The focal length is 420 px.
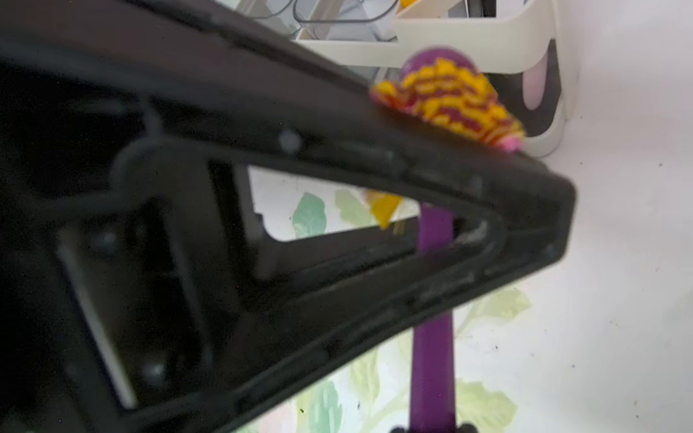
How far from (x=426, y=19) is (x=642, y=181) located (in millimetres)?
157

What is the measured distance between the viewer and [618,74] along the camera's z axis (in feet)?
0.841

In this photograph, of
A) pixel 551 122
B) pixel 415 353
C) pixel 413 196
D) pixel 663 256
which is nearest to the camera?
pixel 413 196

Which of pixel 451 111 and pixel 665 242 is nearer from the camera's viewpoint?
pixel 451 111

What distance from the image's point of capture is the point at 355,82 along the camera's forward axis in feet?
0.231

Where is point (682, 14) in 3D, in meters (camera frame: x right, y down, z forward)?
(0.230, -0.129, 0.247)

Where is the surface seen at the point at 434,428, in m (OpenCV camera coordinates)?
(0.019, 0.042, 0.089)

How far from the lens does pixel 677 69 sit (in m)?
0.237

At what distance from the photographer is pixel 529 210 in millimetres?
66

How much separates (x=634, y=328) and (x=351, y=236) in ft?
0.629

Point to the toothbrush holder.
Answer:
(463,26)

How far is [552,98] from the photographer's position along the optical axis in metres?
0.253

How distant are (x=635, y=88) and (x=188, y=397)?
0.974ft

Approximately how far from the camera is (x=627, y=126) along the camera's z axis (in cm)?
24.2

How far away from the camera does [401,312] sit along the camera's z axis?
0.075 m

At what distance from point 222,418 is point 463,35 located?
0.186 metres

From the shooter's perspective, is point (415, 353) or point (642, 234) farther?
point (642, 234)

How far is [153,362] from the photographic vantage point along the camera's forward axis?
0.070 meters

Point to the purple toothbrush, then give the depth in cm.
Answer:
(431, 369), 9.1 cm
